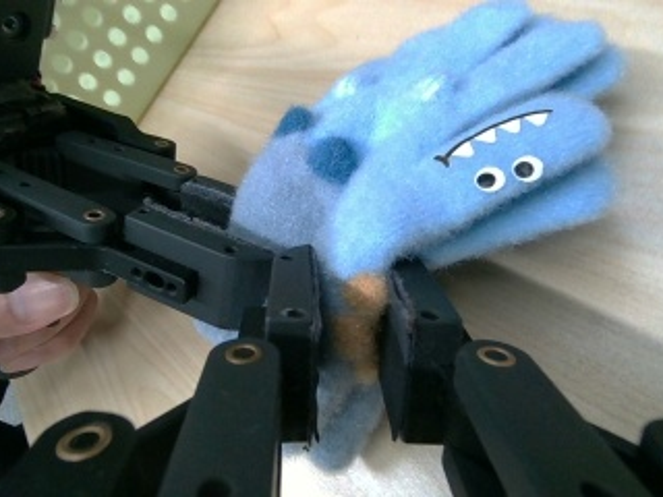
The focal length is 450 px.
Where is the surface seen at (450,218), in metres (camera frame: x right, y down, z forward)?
(0.021, -0.005, 0.084)

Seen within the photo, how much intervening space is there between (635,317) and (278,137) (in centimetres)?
9.3

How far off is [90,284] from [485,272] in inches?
4.41

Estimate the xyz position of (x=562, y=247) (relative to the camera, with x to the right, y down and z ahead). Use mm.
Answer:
(57, 0, 116)

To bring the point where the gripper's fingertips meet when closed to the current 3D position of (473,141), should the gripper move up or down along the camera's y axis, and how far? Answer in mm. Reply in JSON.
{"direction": "up", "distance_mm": 26}

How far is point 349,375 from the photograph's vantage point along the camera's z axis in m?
0.09

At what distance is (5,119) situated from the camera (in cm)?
13.8

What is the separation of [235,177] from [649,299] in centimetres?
15.4

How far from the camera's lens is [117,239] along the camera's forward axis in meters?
0.12

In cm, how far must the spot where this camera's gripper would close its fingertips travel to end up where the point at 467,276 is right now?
3.9

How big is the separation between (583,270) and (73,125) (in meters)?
0.17

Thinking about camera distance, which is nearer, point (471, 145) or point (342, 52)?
point (471, 145)

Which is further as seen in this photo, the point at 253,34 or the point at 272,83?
the point at 253,34

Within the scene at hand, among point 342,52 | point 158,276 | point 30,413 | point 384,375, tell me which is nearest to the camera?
point 384,375

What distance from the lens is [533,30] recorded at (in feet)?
0.33

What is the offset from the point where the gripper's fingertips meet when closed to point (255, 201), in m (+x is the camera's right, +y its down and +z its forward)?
(-0.020, -0.019, 0.003)

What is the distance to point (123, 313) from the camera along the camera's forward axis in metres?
0.21

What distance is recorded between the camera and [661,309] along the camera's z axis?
100 mm

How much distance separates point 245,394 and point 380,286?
0.128ft

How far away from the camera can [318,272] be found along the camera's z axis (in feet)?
0.30

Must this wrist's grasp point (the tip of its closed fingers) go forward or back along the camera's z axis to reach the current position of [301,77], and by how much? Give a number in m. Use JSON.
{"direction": "forward", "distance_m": 0.087}

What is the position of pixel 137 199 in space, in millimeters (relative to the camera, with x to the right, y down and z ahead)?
(-67, -17, 150)

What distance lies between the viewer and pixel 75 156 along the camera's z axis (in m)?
0.15

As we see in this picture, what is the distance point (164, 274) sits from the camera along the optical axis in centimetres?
11.0

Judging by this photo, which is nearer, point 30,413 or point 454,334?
point 454,334

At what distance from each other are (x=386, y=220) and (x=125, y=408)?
6.01 inches

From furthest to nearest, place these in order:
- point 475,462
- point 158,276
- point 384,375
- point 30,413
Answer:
point 30,413
point 158,276
point 384,375
point 475,462
